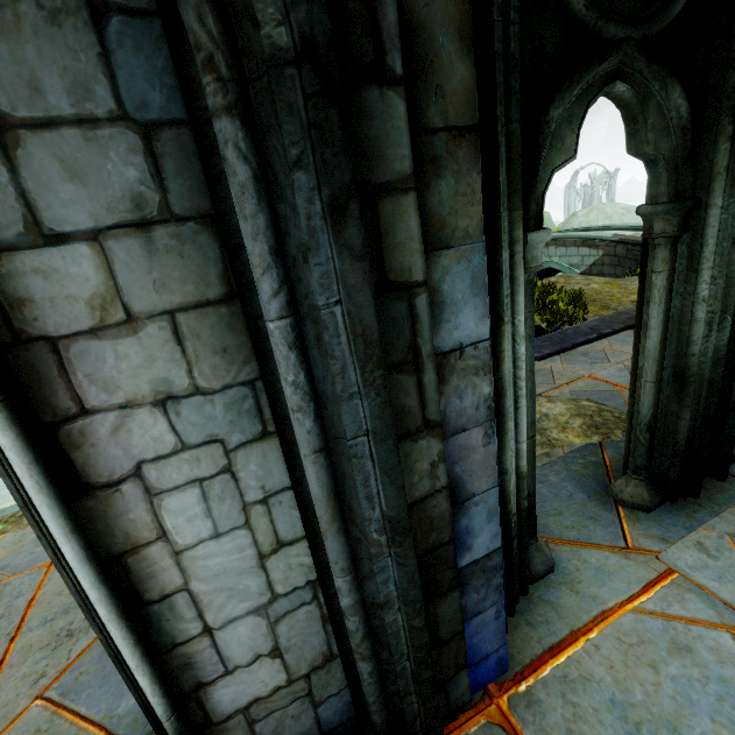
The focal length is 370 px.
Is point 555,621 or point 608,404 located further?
point 608,404

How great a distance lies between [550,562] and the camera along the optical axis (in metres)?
2.49

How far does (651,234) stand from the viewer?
2283 millimetres

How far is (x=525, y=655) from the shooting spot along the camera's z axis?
208 cm

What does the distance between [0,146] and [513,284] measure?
5.66 feet

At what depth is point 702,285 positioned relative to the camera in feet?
7.62

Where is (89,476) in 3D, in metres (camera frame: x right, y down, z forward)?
(-0.77, 0.30, 1.03)

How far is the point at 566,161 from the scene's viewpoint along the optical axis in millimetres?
1810

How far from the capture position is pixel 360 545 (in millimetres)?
1399

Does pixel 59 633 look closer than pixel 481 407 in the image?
No

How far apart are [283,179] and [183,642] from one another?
1523 mm

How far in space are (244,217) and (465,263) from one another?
71 cm

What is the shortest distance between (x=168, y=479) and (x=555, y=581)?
8.24 feet

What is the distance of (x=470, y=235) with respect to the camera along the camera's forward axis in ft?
4.05

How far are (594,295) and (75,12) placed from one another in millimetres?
10346

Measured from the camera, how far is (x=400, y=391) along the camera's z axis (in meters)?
1.23

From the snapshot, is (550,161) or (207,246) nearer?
(207,246)

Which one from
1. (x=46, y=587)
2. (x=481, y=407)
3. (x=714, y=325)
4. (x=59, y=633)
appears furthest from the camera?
(x=46, y=587)

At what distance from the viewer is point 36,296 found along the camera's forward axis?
2.93 feet

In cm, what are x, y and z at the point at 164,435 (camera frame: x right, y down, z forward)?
(-59, 20, 108)

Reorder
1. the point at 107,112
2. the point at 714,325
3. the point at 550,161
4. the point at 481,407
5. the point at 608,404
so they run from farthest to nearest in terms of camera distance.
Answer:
the point at 608,404 > the point at 714,325 > the point at 550,161 > the point at 481,407 > the point at 107,112

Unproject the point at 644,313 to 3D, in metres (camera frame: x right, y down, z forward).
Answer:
(1.87, -0.36, 2.51)

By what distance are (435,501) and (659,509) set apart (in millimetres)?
2519
